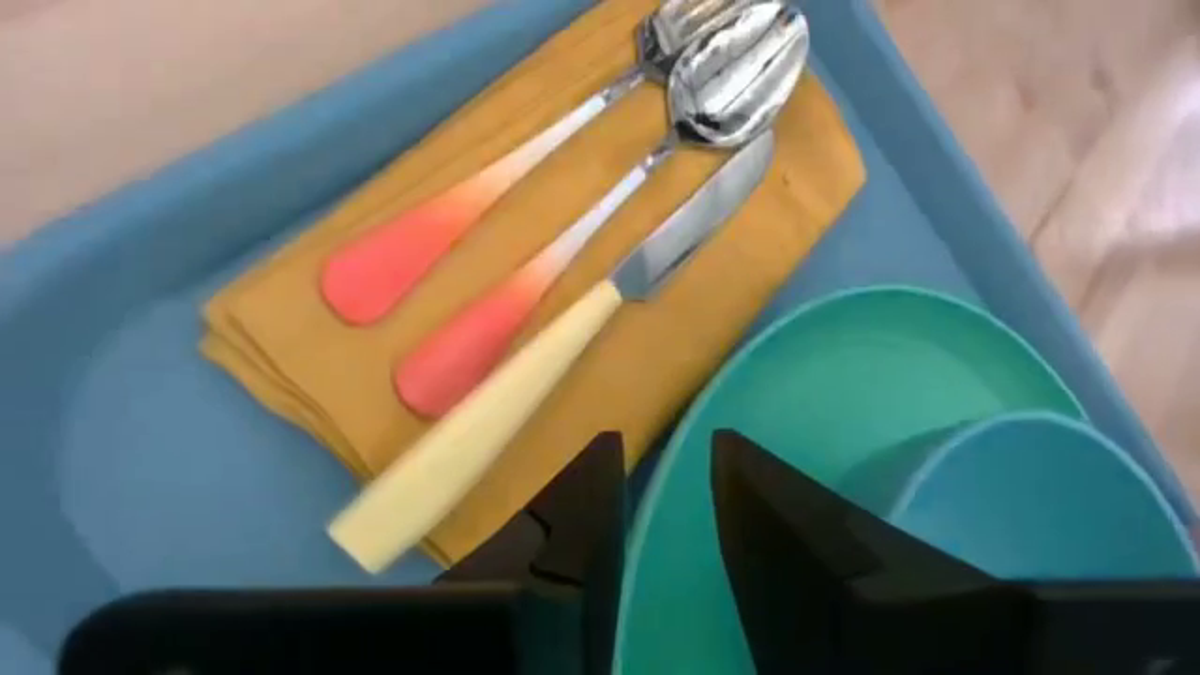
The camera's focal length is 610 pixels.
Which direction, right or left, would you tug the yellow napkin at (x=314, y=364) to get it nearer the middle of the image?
right
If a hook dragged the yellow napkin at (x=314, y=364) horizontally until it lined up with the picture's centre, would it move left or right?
right
